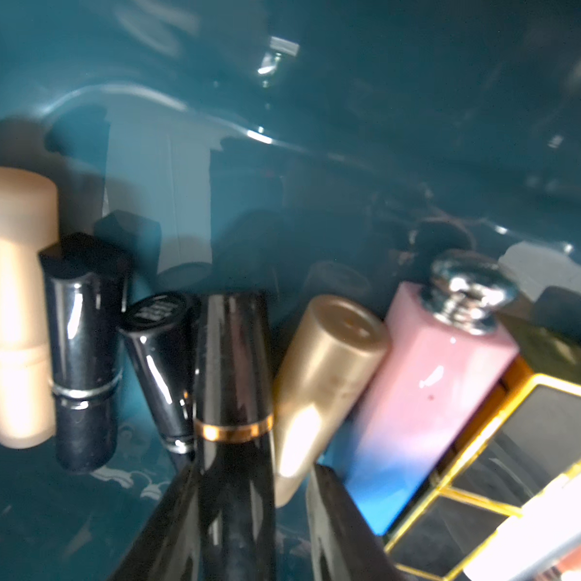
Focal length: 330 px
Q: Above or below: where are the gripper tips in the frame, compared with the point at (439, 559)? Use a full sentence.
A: In the frame, the gripper tips are above the point at (439, 559).
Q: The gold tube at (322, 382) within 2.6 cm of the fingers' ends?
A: nope
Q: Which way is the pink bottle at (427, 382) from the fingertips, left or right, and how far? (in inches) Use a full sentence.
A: The horizontal offset in the image from the tool tip to the pink bottle at (427, 382) is 1.4 in right.
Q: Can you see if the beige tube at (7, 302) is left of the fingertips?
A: yep
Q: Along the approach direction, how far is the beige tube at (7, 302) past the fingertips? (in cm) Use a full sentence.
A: To be level with the beige tube at (7, 302), the gripper must still advance 1.0 cm.
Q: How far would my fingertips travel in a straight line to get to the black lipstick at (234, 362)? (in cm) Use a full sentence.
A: The gap between the jaw tips and the black lipstick at (234, 362) is about 4.3 cm.
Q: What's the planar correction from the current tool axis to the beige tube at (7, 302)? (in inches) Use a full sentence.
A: The sideways and vertical offset from the gripper's axis to the beige tube at (7, 302) is 2.5 in left and 1.9 in up.
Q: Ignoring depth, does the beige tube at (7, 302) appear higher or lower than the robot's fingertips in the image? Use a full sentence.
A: The beige tube at (7, 302) is higher in the image.
